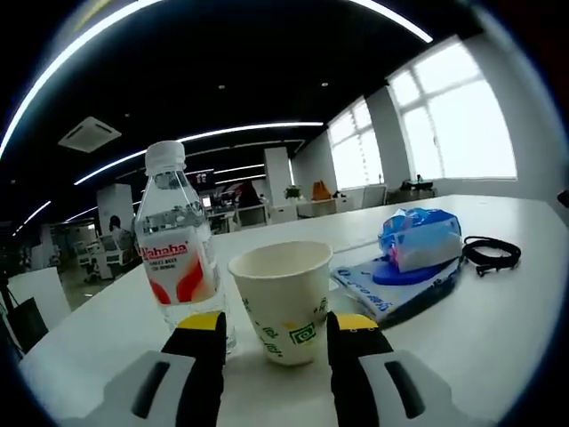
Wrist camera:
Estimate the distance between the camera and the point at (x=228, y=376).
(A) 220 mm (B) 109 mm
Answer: (B) 109 mm
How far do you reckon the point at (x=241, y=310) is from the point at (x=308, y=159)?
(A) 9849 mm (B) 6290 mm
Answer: (B) 6290 mm
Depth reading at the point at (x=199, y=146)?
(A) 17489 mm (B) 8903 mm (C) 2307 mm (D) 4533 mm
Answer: (D) 4533 mm
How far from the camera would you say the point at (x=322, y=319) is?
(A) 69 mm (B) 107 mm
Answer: (B) 107 mm
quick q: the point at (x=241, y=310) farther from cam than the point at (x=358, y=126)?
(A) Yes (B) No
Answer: (B) No
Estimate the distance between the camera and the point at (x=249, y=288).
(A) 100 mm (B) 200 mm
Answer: (A) 100 mm
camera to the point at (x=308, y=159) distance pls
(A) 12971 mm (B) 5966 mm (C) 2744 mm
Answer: (B) 5966 mm
